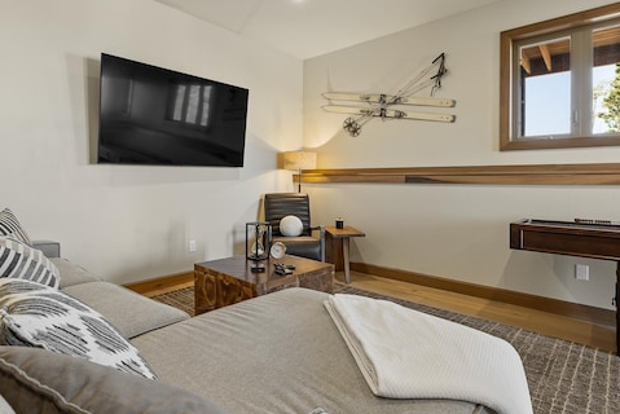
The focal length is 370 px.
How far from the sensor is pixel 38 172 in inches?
102

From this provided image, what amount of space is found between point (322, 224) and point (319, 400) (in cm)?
371

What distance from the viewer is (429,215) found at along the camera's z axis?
12.3 feet

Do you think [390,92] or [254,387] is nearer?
[254,387]

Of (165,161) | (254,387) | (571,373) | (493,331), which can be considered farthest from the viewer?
(165,161)

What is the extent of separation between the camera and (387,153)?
4.06m

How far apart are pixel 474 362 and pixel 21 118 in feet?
10.1

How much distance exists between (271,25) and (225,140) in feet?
4.22

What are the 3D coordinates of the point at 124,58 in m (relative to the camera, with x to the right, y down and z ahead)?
(-1.52, -1.22, 2.87)

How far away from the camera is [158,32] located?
3.25 m

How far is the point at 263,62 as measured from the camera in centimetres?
425

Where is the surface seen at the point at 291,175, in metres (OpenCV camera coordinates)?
(-0.25, -0.42, 4.77)

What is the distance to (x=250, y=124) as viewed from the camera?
4.16 m

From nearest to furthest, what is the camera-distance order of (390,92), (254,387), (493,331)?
1. (254,387)
2. (493,331)
3. (390,92)

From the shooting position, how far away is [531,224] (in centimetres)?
272

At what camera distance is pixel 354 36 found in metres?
4.06

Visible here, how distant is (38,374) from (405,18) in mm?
3973

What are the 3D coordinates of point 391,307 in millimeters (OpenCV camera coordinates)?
(325, 402, 1547)

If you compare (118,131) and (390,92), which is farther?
(390,92)

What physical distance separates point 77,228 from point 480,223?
3438 mm

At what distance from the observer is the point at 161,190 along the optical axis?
3377 mm

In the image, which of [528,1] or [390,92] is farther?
[390,92]

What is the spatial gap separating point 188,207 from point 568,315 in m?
3.37
